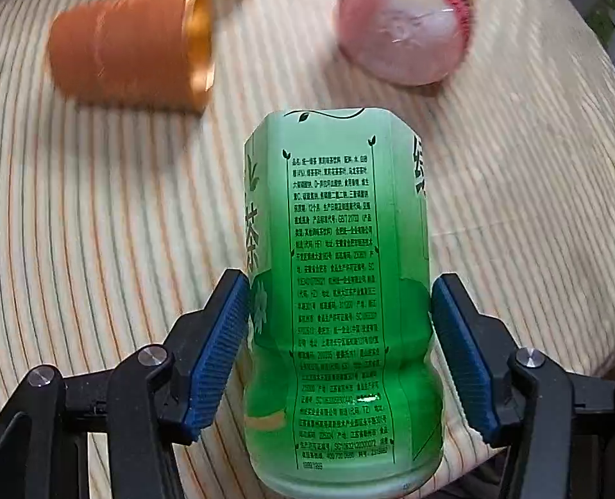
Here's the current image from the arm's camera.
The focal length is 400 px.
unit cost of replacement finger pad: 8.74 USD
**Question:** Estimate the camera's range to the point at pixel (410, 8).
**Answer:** It's 176 mm away.

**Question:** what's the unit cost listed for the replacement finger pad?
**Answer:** 8.74 USD

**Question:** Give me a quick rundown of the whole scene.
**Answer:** A green bottle with Chinese text on its label lies on a striped cloth between two black and blue gripper fingers. Behind it are an orange-brown cup on its side and a rounded pinkish-white object with a red edge.

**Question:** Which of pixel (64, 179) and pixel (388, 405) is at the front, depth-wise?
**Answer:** Pixel (388, 405) sits closer.

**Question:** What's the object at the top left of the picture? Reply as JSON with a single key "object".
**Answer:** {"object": "orange-brown cup"}

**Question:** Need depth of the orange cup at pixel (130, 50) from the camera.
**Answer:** Somewhere near 153 mm.

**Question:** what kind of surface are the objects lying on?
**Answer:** a striped cloth

